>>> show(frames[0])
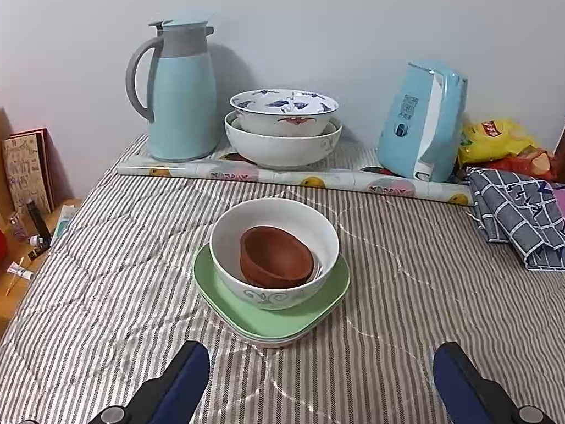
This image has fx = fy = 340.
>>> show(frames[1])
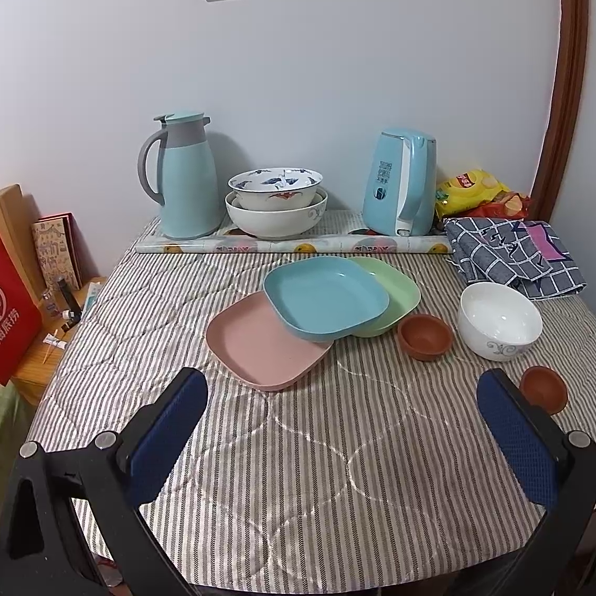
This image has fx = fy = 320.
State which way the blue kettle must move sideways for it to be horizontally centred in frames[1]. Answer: left
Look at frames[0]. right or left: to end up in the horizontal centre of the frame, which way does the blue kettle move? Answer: right
